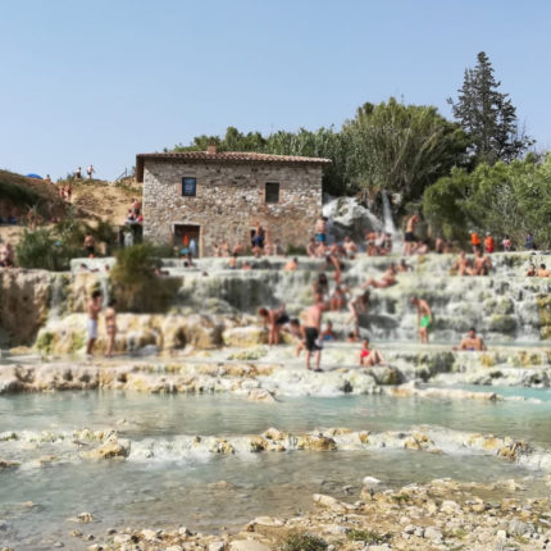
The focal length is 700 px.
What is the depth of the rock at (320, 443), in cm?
701.2
